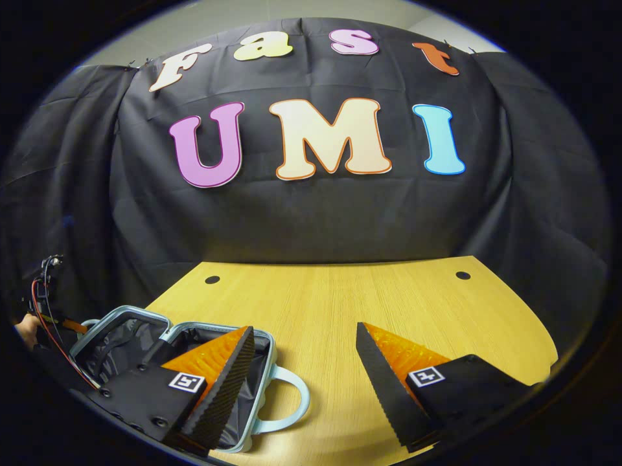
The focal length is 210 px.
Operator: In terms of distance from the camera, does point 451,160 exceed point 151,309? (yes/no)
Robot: Yes.
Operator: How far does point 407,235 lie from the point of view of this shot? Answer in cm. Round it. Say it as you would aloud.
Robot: Sixty-eight centimetres.
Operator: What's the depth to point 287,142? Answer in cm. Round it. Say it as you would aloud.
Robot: Fifty-nine centimetres.
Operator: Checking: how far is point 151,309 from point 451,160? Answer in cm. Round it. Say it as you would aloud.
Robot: One hundred sixteen centimetres.
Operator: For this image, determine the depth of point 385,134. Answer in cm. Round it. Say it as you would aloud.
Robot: Fifty-eight centimetres.
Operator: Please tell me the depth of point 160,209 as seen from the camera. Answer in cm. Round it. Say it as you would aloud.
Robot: Sixty-five centimetres.
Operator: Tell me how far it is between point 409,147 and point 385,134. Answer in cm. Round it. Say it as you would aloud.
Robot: Ten centimetres.
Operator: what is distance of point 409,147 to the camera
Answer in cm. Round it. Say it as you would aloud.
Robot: Fifty-nine centimetres.
